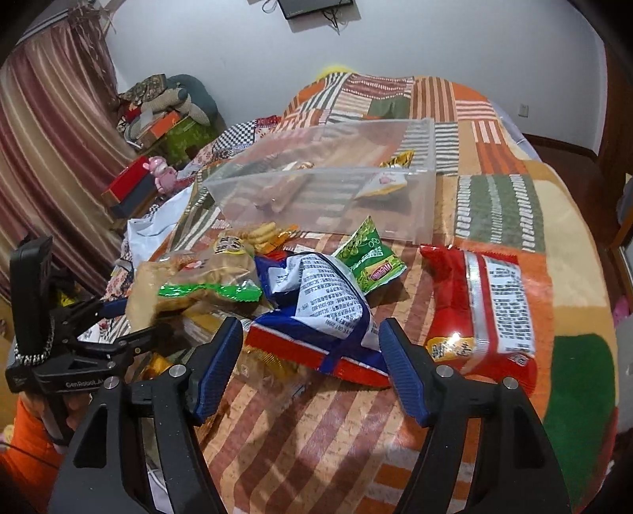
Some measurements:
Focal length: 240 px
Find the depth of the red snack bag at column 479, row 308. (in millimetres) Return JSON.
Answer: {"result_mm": 116}
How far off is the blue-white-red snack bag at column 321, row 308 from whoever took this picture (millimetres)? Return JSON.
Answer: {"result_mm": 113}
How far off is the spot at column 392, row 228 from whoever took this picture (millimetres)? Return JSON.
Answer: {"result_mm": 201}
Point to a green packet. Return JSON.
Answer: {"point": [368, 253]}
